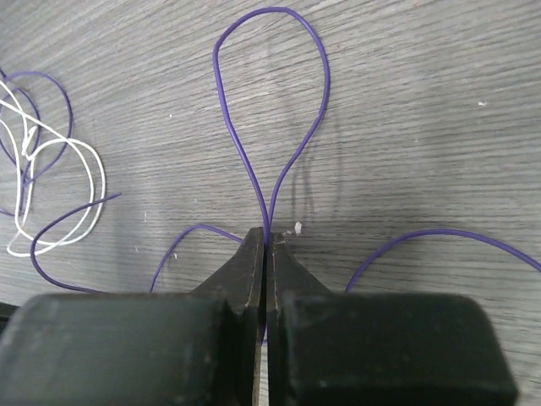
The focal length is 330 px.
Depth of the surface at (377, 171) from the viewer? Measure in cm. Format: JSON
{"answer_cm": 12.7}
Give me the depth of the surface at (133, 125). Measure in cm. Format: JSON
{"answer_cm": 19.8}
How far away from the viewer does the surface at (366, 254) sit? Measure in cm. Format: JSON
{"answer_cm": 13.1}
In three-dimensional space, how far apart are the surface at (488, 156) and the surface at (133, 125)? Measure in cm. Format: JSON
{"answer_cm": 18.1}
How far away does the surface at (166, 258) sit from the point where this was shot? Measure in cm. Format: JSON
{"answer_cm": 19.1}
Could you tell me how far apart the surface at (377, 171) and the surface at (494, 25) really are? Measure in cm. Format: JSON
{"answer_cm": 5.8}
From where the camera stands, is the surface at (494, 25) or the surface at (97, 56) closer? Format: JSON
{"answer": "surface at (494, 25)"}
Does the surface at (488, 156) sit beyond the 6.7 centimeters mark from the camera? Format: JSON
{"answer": true}
